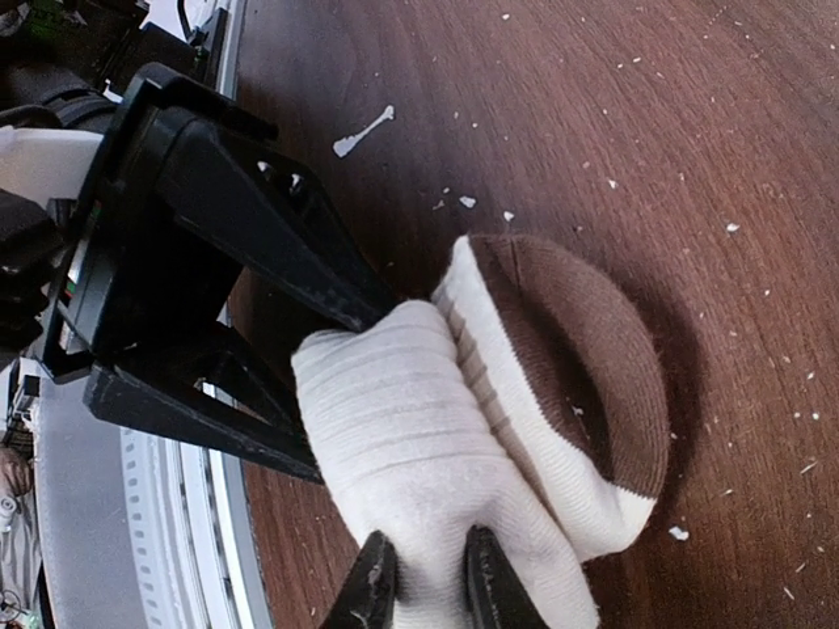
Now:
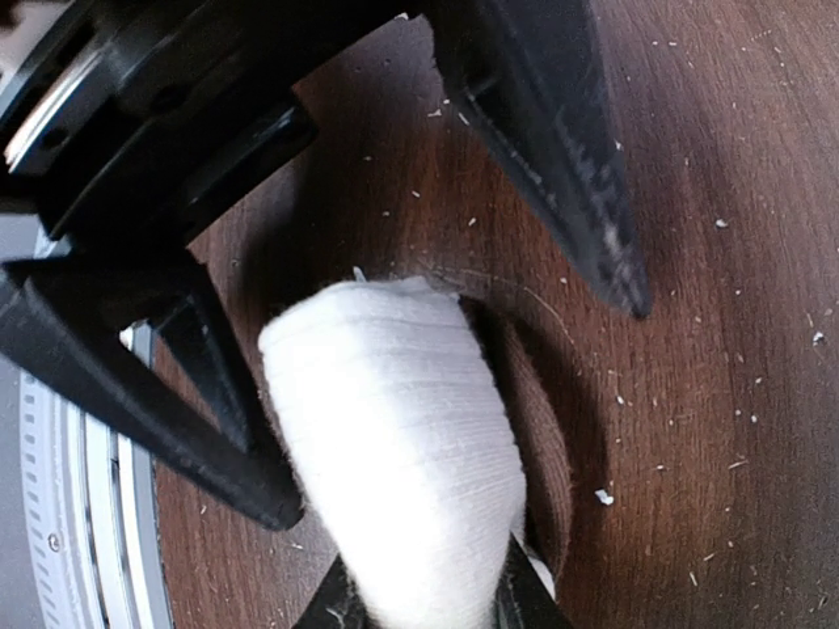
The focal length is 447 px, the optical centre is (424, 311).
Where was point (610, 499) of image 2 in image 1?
[685, 534]
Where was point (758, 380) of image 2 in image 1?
[810, 375]
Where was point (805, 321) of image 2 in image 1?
out of view
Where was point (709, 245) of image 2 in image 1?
[726, 254]
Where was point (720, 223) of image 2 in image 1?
[731, 228]
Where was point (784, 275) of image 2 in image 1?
[810, 258]
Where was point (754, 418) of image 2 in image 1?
[815, 416]
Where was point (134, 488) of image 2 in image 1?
[246, 600]
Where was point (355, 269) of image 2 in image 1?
hidden
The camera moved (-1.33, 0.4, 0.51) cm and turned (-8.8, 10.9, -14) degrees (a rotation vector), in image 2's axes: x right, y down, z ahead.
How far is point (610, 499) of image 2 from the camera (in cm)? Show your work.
Match in image 1: (685, 534)
Lens distortion: too large to triangulate
Depth ~ 9.1 cm
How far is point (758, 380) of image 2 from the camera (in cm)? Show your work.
Match in image 1: (810, 375)
Lens distortion: too large to triangulate
Depth ~ 8.3 cm
